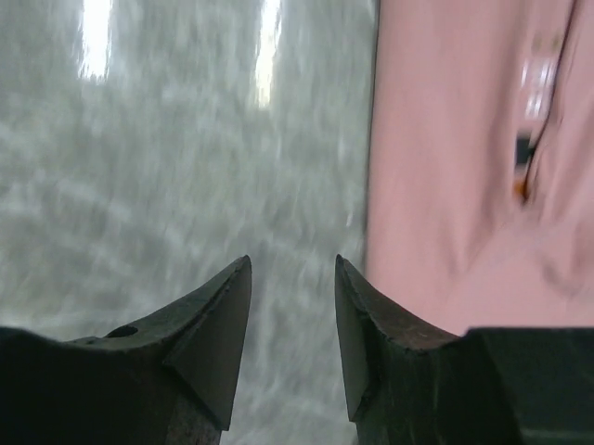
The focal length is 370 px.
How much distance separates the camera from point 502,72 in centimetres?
24.6

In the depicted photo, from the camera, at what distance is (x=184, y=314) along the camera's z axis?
8.8 centimetres

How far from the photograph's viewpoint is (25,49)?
0.584ft

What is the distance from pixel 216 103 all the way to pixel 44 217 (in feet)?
0.373

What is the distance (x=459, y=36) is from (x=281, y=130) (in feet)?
0.430

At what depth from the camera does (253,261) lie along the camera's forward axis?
0.777 feet

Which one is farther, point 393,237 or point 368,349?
point 393,237

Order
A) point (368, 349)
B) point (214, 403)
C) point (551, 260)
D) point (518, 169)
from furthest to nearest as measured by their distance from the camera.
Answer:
point (551, 260) > point (518, 169) > point (214, 403) > point (368, 349)

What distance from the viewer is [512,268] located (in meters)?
0.295

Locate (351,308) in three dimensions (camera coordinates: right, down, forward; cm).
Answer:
(1.2, 2.3, 9.4)

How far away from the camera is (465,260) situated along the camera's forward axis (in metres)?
0.272

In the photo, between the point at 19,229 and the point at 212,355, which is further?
the point at 19,229

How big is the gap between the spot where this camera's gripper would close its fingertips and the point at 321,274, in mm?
106

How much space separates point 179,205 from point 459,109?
0.631ft

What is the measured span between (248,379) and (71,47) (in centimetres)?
22.7

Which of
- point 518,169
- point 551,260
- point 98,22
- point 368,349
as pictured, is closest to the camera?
point 368,349

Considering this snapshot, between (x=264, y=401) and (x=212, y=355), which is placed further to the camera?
(x=264, y=401)

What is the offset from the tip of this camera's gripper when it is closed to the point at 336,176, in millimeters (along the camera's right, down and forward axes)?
(26, -47, 89)

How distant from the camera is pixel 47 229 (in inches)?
7.88

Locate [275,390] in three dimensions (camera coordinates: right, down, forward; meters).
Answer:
(-0.021, 0.124, 0.265)

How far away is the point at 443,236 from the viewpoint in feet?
0.861

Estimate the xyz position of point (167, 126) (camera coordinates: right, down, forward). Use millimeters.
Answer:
(-76, -53, 204)

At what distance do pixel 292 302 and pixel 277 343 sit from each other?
1.26 inches

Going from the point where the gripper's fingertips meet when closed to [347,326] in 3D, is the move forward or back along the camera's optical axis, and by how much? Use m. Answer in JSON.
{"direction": "back", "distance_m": 0.048}

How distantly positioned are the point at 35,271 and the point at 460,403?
0.236 metres

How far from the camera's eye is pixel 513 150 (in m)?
0.263

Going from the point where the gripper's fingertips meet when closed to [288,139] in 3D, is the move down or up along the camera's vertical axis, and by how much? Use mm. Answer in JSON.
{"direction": "up", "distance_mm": 68}
